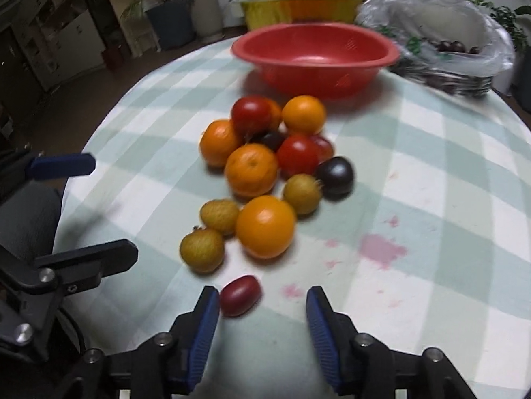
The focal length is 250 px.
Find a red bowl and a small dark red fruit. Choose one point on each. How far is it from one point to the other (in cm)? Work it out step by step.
Red bowl: at (314, 56), depth ≈ 29.1 cm
Small dark red fruit: at (240, 294), depth ≈ 13.2 cm
Gap in the image plane ≈ 30.1 cm
Depth gap = 29.1 − 13.2 = 15.9 cm
Straight-line distance = √(gap in the image plane² + depth gap²) = √(30.1² + 15.9²) = 34.0 cm
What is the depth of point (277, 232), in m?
0.136
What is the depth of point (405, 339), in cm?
11.6
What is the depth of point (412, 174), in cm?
17.3
